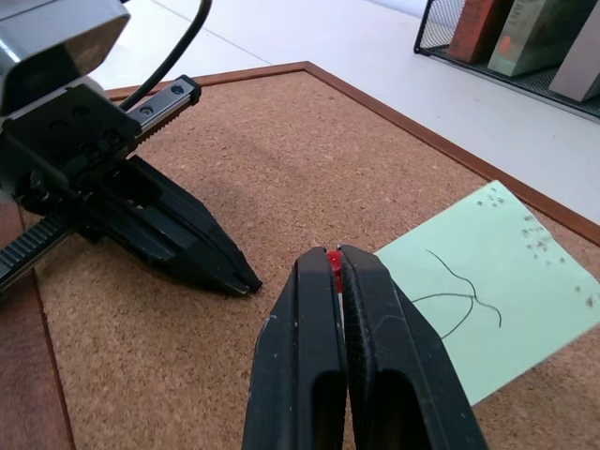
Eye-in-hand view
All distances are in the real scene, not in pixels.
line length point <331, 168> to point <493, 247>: 12.4 cm
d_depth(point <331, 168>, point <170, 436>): 12.4 cm
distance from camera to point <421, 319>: 6.9 cm
